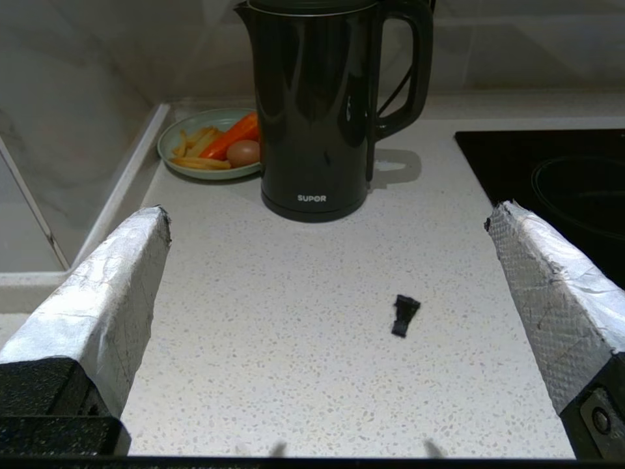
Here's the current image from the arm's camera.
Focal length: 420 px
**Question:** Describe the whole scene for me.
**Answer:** A pale speckled kitchen counter holds a dark electric kettle, with a plate of food-like items behind it on the left and a black hob on the right. A small black scrap lies on the open part of the counter. Two gripper fingers wrapped in silvery material reach in from the left and right edges.

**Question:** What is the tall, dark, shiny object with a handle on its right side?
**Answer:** It is an electric kettle.

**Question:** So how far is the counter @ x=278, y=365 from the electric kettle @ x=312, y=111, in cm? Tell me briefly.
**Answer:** Approximately 25.5 centimetres.

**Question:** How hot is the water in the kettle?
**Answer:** Can't tell from the photo.

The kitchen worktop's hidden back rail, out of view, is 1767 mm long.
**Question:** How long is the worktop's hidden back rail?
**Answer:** The hidden back rail is 1767 mm long.

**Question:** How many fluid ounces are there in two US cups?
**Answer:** There are 16 US fluid ounces in two US cups.

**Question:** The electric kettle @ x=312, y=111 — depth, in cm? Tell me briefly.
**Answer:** Approximately 44.2 centimetres.

